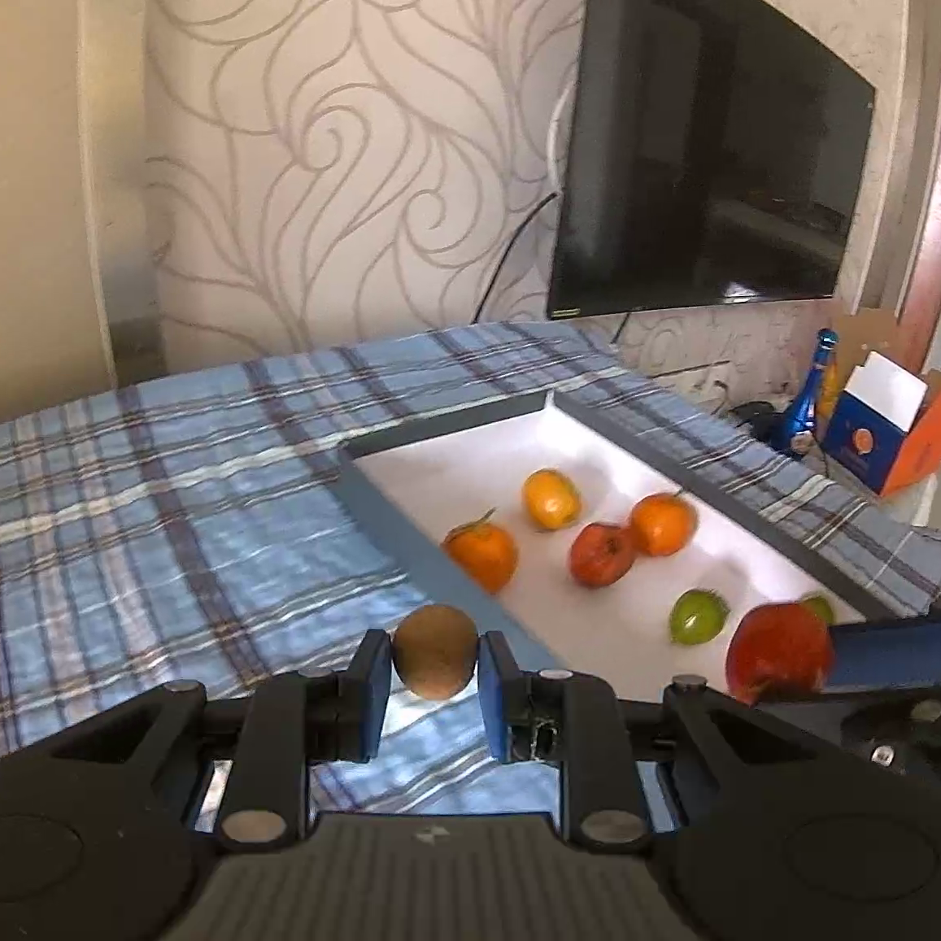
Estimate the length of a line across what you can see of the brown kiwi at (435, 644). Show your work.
Physical size ≈ 2.4 cm
Endpoints: (435, 604), (435, 699)
Size in the image = 699 − 604 = 95 px
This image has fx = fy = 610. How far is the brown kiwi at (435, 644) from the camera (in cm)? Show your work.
Distance from the camera = focal length × physical size ÷ size in the image = 610 × 2.4 ÷ 95 = 15.4 cm
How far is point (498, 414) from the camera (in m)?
0.407
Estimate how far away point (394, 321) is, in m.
0.698
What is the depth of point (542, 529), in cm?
35.3
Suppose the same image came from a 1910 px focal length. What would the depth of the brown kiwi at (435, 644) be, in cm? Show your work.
Distance from the camera = focal length × physical size ÷ size in the image = 1910 × 2.4 ÷ 95 = 48.3 cm
